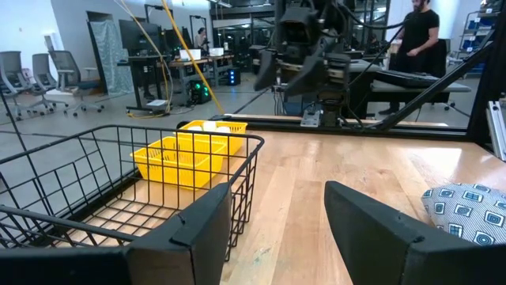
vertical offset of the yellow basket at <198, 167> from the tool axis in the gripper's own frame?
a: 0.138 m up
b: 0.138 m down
b: 0.138 m down
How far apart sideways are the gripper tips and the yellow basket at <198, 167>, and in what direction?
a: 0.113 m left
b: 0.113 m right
a: 0.113 m left
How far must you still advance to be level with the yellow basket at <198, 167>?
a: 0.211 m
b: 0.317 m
b: 0.317 m
